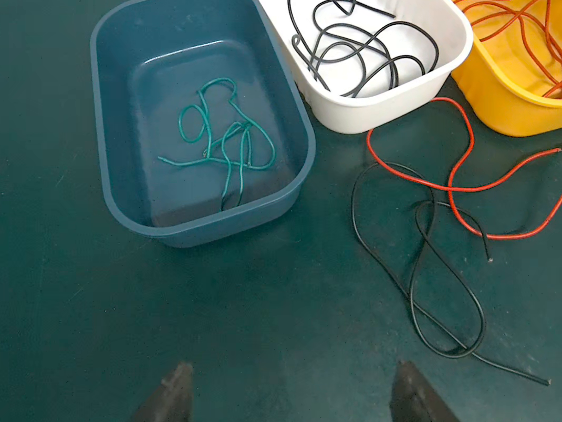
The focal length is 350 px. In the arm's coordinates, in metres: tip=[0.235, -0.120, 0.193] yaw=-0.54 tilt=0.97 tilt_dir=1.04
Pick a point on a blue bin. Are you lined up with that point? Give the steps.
Blue bin: at (177, 39)
Going straight down, the gripper lands at: (287, 391)
Offset right in the picture ≈ -0.120 m
Offset up in the picture ≈ 0.320 m
Picture right, in the arm's axes = (cos(yaw), sin(yaw)) = (cos(-0.54), sin(-0.54)) = (0.858, -0.514)
Picture up, in the arm's axes = (-sin(yaw), cos(yaw)) = (0.514, 0.858)
Move = offset right × picture right + offset up × picture up = -0.120 × (0.858, -0.514) + 0.320 × (0.514, 0.858) = (0.062, 0.336) m
Target = tip + move = (0.235, -0.120) + (0.062, 0.336) = (0.297, 0.216) m
Distance to move = √(0.062² + 0.336²) = 0.342 m
Lined up (within 0.02 m)? 0.342 ≥ 0.02, so no
